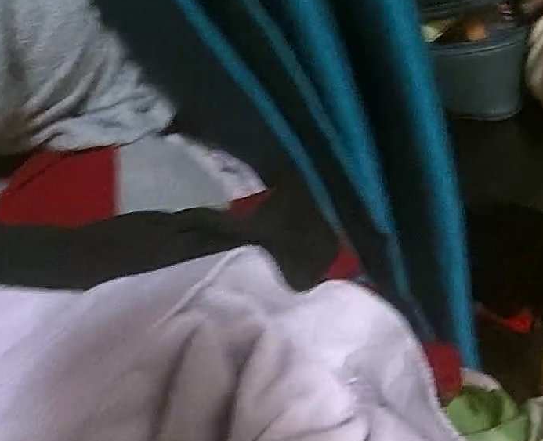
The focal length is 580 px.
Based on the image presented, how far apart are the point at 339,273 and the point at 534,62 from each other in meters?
0.259

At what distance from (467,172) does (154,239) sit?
26.6cm

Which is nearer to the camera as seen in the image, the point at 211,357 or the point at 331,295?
the point at 211,357

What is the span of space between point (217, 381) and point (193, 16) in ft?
0.687

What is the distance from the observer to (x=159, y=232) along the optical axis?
1.129 feet

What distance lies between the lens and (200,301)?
10.61 inches

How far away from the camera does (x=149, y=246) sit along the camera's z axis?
0.335 meters

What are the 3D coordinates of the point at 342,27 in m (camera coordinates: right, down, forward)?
(0.048, -0.125, 0.362)

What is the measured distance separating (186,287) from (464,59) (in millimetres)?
343

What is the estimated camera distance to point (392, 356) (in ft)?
1.000

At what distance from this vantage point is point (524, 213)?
424mm

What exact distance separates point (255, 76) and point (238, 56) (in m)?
0.019

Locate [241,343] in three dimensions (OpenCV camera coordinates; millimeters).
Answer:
(-14, 58, 271)

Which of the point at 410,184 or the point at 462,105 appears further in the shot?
the point at 462,105

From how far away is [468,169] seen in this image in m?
0.468

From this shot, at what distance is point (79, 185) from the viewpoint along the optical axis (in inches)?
16.44

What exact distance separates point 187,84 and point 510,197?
254 millimetres

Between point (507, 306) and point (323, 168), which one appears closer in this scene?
point (323, 168)

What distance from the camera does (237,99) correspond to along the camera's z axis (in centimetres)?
39.3

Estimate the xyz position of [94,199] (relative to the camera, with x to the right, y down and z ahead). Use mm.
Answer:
(-125, -18, 408)

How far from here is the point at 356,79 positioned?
1.275 ft

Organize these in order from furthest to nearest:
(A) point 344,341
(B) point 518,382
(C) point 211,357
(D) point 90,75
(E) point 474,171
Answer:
(B) point 518,382 → (E) point 474,171 → (D) point 90,75 → (A) point 344,341 → (C) point 211,357

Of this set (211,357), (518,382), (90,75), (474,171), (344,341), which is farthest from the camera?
(518,382)
